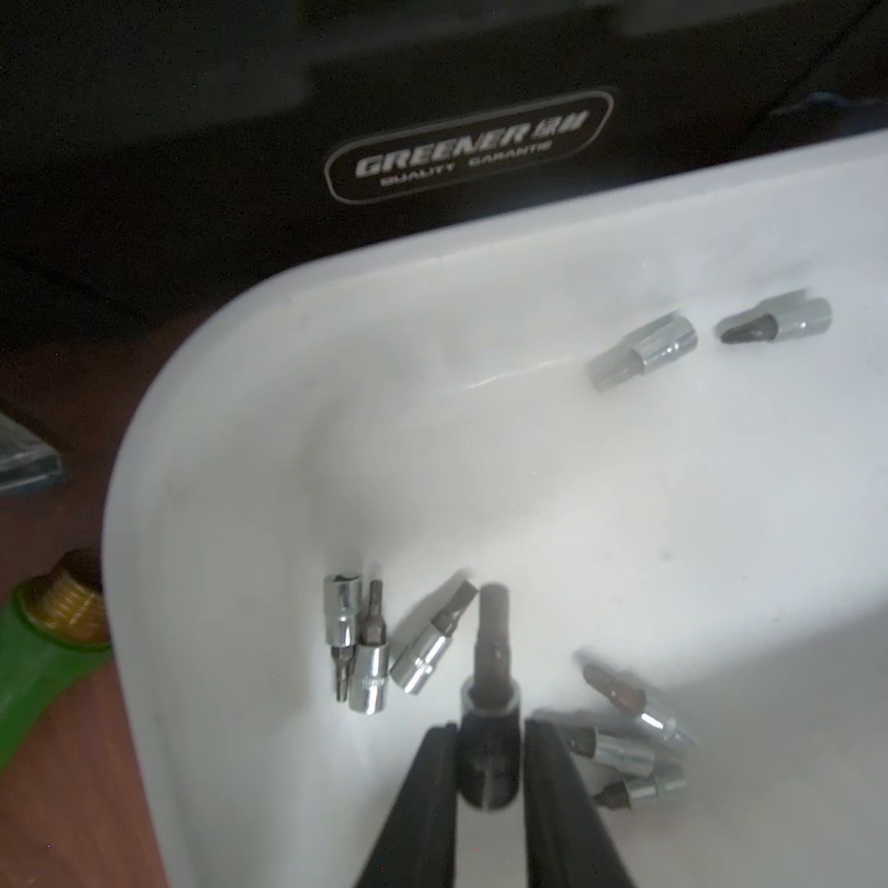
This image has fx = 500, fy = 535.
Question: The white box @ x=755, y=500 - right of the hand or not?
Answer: Yep.

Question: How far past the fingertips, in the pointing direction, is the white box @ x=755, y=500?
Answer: About 77 mm.

